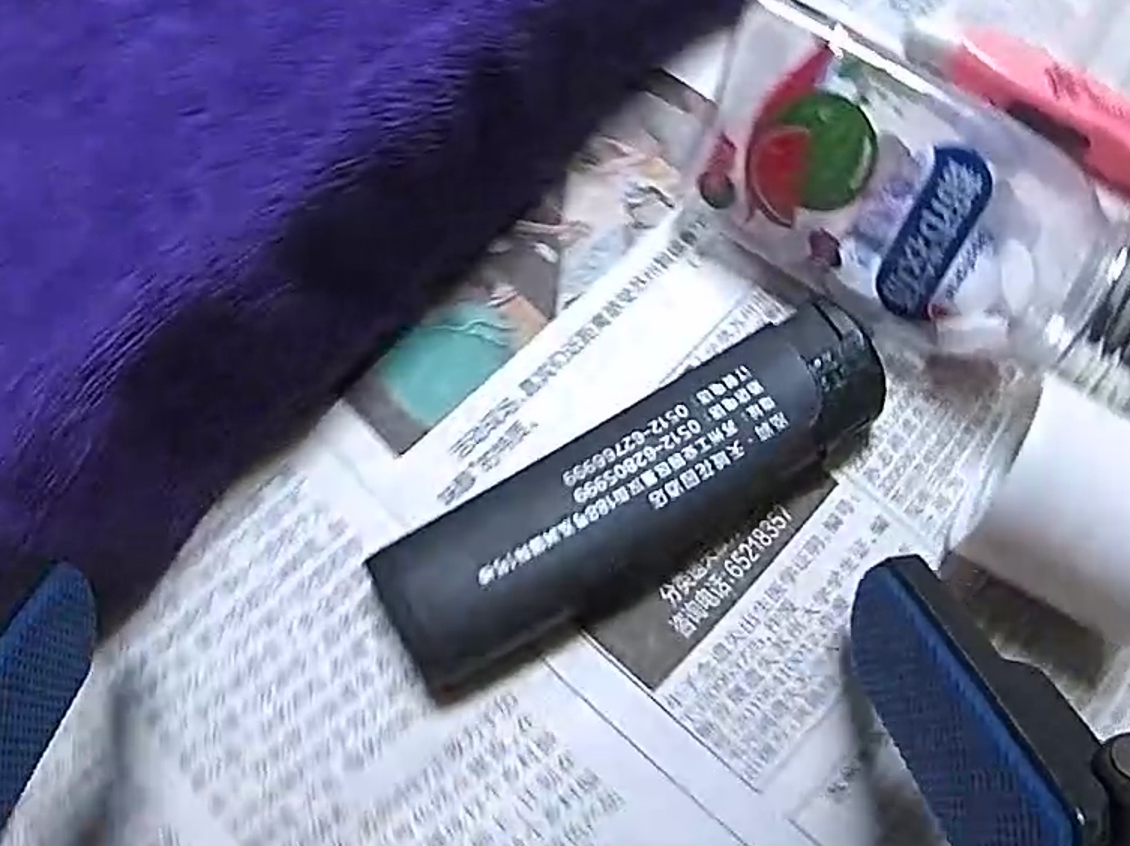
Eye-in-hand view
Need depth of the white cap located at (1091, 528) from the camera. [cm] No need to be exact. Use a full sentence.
The camera sees the white cap located at (1091, 528) at a depth of 10 cm.

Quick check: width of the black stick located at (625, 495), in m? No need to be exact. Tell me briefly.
The black stick located at (625, 495) measures 0.02 m across.

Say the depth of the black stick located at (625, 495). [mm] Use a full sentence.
Measured from the camera, the black stick located at (625, 495) is 119 mm away.

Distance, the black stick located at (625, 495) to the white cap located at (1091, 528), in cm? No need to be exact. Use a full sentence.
Measured in 3D, the distance from the black stick located at (625, 495) to the white cap located at (1091, 528) is 6 cm.

